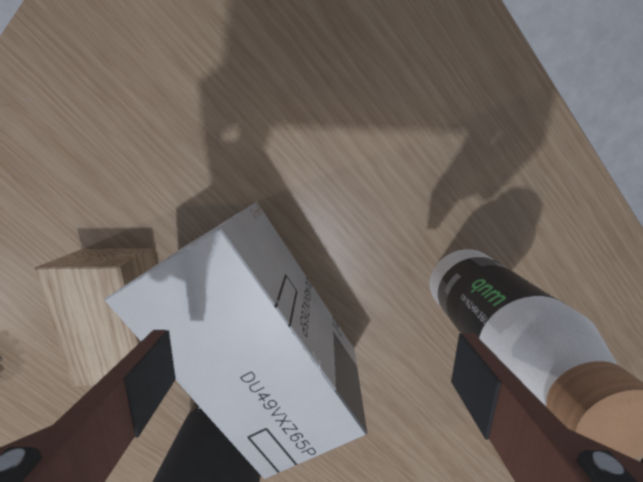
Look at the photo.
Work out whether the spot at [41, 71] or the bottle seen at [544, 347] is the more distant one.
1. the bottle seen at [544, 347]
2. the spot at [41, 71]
2
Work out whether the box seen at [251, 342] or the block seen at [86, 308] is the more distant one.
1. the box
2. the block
2
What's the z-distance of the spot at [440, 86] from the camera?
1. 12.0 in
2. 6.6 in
2
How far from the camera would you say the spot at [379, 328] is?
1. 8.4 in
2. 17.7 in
1
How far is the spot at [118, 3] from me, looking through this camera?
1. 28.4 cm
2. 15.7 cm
2
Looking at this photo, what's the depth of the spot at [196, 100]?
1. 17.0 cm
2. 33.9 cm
1
